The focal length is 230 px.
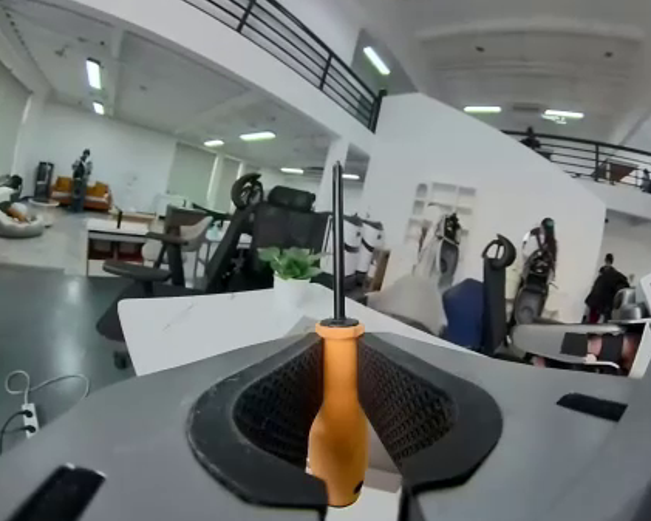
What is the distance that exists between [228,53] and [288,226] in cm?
204.7

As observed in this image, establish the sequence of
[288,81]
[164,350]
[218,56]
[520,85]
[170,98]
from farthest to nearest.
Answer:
[520,85] → [170,98] → [288,81] → [218,56] → [164,350]

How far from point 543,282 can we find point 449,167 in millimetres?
2116

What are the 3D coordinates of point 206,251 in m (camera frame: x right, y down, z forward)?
(-1.485, -0.083, 2.760)

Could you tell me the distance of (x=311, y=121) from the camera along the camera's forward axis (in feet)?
9.820

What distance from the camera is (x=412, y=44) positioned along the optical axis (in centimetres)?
379.3

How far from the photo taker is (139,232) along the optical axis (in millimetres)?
1891

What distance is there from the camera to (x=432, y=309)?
1.284m

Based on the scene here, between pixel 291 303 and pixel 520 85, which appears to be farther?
pixel 520 85

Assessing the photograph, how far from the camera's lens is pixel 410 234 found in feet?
11.474

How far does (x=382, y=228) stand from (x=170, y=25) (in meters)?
3.827

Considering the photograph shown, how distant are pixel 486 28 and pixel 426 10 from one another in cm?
138.4

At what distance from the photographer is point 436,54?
13.242 ft

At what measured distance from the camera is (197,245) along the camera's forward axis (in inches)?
69.05

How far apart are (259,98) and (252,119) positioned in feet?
3.624

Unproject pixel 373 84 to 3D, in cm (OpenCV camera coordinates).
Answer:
(107.0, -391.6, 423.7)

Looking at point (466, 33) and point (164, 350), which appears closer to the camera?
point (164, 350)

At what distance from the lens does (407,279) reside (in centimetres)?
142.0

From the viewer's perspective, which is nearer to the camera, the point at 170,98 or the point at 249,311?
the point at 249,311

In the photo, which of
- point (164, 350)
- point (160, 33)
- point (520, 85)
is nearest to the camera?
point (164, 350)

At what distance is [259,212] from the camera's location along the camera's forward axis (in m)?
1.675

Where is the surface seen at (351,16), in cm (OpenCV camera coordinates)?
(44.9, -438.5, 282.5)

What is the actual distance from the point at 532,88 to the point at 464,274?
5.722 meters
